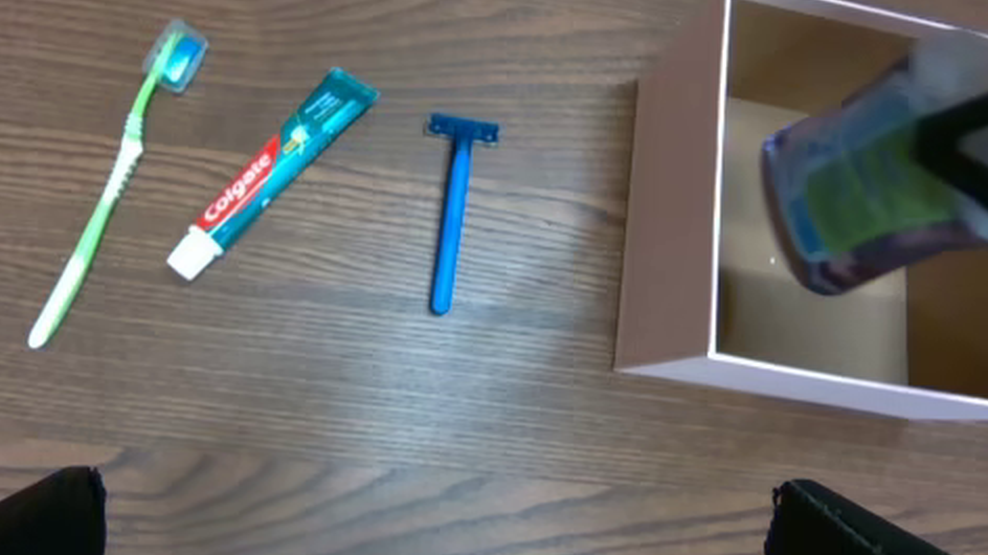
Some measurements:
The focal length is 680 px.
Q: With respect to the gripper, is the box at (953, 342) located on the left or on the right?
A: Going by the photo, right.
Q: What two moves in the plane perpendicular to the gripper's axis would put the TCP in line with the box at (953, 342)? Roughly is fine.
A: You'd move 29 cm to the right and 13 cm down.
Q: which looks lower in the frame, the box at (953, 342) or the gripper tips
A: In the frame, the gripper tips appear lower than the box at (953, 342).
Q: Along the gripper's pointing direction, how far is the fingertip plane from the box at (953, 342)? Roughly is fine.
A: Estimated 25 cm.
